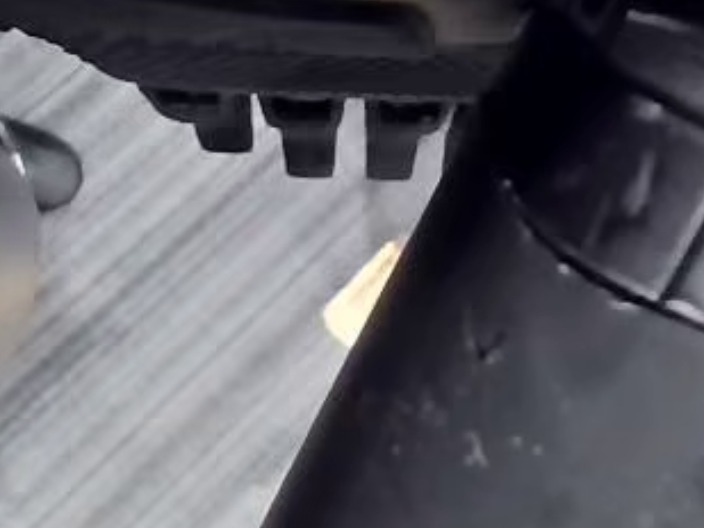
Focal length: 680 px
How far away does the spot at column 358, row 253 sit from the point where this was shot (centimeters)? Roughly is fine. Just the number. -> 67
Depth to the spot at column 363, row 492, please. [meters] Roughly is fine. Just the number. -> 0.07
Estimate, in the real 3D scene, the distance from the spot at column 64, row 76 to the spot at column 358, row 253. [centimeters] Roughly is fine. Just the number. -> 30
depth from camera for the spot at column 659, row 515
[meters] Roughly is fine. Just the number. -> 0.06
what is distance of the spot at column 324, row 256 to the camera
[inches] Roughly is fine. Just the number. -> 26
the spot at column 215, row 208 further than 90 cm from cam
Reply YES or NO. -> NO.
